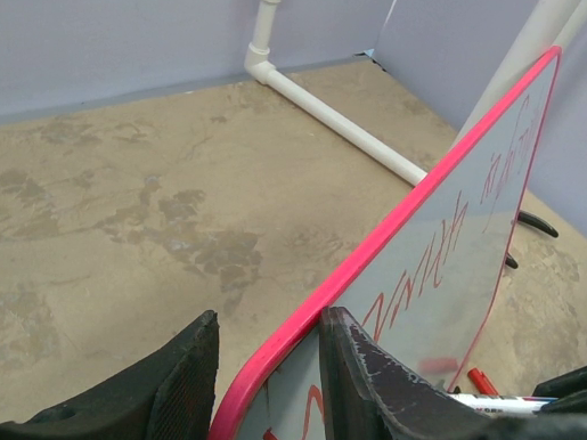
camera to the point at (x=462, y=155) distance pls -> approximately 23.4 centimeters
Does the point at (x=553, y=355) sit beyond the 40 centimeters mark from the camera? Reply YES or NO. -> YES
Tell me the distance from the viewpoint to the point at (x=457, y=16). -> approximately 86.7 centimeters
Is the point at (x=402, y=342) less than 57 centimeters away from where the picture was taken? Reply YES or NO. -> YES
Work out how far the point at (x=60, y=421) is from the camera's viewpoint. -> approximately 6.7 centimeters
